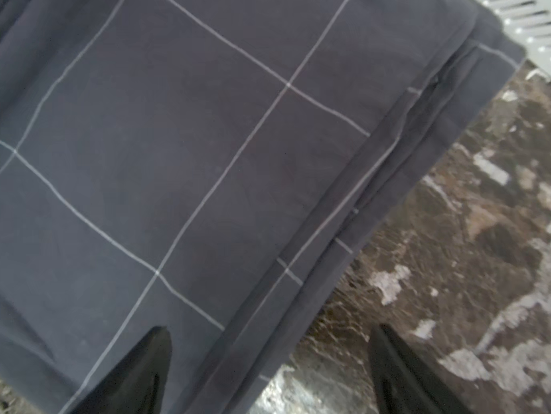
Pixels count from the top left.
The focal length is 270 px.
### Robot self-check: advance 80 millimetres in gripper direction; still short of the grey checked pillowcase at (156, 135)?
A) No
B) Yes
A

### Shift the hand to face the grey checked pillowcase at (156, 135): how much over and up or down?
A) left: 53 millimetres; down: 53 millimetres
B) right: 53 millimetres; down: 53 millimetres
C) right: 53 millimetres; up: 53 millimetres
D) left: 53 millimetres; up: 53 millimetres
D

